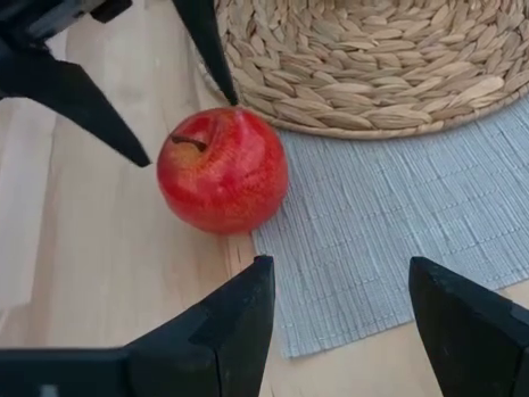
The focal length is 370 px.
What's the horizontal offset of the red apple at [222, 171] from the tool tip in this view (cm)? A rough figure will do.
left by 6 centimeters
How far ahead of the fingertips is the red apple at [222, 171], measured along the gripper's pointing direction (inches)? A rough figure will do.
about 4 inches
